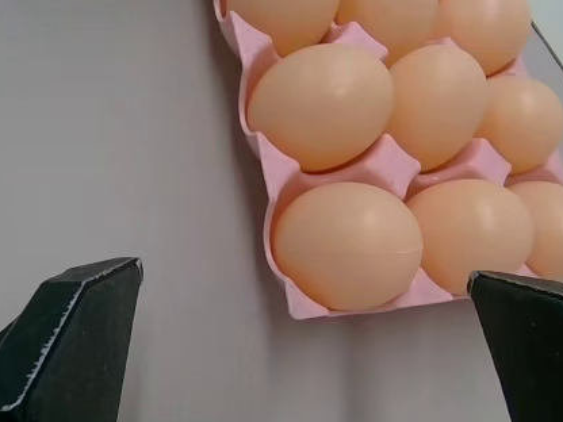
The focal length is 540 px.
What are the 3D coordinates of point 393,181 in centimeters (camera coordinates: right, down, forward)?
(3.6, -0.9, 17.6)

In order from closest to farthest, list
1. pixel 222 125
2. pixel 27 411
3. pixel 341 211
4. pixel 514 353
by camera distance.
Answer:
1. pixel 27 411
2. pixel 514 353
3. pixel 341 211
4. pixel 222 125

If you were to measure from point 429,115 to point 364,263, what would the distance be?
0.215 ft

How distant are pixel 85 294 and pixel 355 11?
0.550 ft

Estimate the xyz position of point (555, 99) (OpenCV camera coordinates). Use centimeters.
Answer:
(10.6, -4.3, 21.1)

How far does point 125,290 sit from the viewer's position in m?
0.091

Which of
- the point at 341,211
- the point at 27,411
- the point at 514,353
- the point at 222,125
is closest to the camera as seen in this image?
the point at 27,411

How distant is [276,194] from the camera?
0.531 feet

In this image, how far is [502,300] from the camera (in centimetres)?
8.9

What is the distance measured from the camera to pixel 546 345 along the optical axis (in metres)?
0.076

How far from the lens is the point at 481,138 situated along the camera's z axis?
0.205m

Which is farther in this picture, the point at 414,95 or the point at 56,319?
the point at 414,95

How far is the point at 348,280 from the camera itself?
0.150m

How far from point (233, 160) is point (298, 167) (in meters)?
0.039

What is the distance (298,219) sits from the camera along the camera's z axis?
6.25 inches

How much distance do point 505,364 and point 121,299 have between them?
0.215ft

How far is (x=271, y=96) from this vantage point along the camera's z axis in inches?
6.75

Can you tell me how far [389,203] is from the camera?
0.157 meters

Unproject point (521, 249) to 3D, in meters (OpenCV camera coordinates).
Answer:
(0.078, 0.013, 0.173)

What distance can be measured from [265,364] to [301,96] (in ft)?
0.273

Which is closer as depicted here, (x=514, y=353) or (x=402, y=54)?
(x=514, y=353)

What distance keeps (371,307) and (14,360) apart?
0.115 metres

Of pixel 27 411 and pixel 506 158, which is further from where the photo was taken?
pixel 506 158
